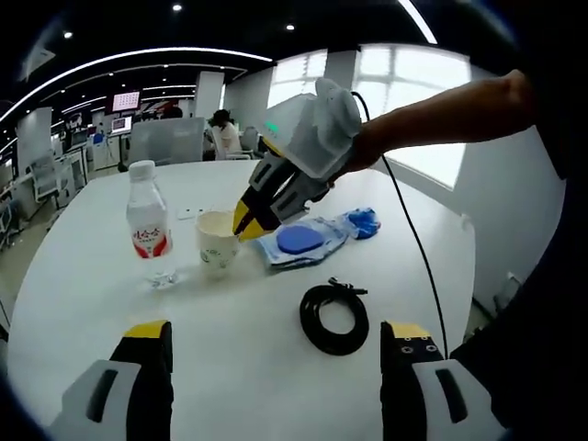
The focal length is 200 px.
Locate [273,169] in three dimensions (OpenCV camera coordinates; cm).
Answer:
(-1.7, -7.9, 23.1)

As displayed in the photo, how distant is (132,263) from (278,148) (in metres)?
0.327

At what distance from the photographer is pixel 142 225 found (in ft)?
0.611

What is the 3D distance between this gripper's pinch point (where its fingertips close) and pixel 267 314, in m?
0.138

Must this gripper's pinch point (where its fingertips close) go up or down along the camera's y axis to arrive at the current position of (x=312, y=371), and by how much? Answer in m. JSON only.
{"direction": "down", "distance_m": 0.109}

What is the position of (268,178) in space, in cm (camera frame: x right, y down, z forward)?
(-2.3, -6.9, 23.8)

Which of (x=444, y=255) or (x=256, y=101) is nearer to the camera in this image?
(x=444, y=255)

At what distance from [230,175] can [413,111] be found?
26.50 inches

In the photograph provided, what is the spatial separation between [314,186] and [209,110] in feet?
19.226

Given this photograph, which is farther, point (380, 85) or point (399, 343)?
point (380, 85)

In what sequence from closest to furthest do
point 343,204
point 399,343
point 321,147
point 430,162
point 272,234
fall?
point 399,343 < point 321,147 < point 272,234 < point 343,204 < point 430,162

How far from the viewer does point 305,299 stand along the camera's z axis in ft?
0.894

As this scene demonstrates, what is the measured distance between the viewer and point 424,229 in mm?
548

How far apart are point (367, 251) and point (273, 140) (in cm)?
33.1

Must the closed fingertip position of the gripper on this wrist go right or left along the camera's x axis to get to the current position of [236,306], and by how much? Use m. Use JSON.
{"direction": "left", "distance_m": 0.067}

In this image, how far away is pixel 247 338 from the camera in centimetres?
21.2

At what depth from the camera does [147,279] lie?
9.99 inches

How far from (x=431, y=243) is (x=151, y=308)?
2.259ft

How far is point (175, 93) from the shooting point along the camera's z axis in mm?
4062

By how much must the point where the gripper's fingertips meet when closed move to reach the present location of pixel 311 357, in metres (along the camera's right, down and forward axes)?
(0.032, 0.098, 0.075)

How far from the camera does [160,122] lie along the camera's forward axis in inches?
32.10

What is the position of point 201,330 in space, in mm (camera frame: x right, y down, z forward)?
(-108, 122, 209)

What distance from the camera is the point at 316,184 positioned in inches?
7.93

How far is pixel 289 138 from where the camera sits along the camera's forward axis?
0.476 ft

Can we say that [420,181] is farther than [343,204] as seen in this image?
Yes

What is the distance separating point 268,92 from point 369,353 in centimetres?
511.8

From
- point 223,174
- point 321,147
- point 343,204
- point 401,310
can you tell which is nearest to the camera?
point 321,147
